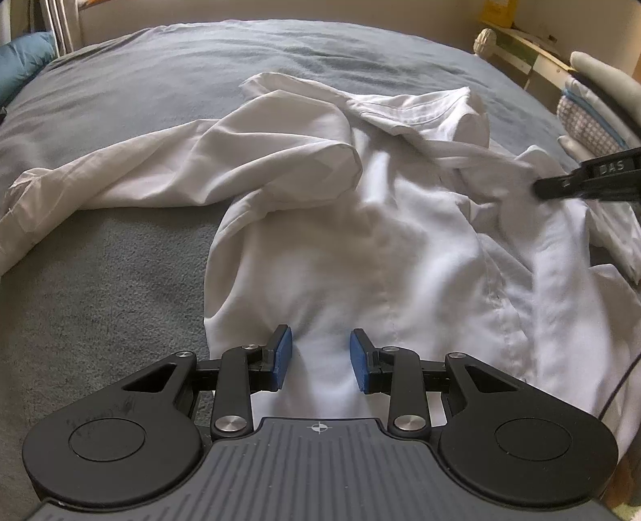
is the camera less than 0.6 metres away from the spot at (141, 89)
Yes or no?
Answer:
yes
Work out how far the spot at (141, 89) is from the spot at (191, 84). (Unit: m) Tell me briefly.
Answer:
Best guess: 0.074 metres.
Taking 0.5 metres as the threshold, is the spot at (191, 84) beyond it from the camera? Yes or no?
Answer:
no
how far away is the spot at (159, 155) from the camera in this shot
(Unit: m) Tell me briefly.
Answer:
Roughly 0.217 metres.
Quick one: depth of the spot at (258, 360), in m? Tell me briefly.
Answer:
Roughly 0.099 metres.
